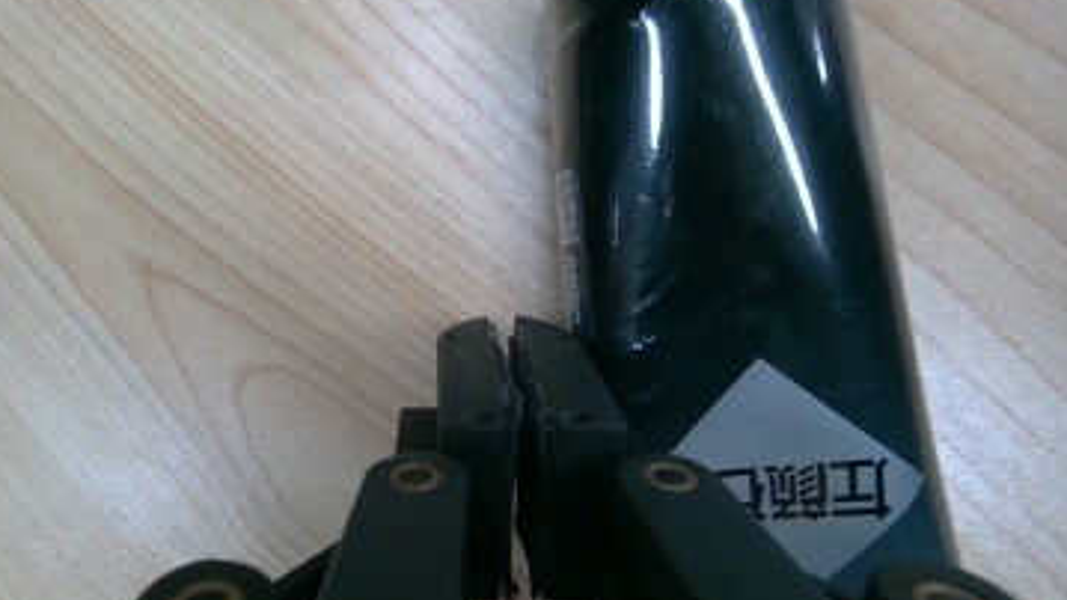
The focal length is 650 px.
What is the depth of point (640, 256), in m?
0.089
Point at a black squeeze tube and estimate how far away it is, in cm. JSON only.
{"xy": [729, 256], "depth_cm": 8.6}
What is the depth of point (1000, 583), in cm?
10.4
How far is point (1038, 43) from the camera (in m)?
0.107
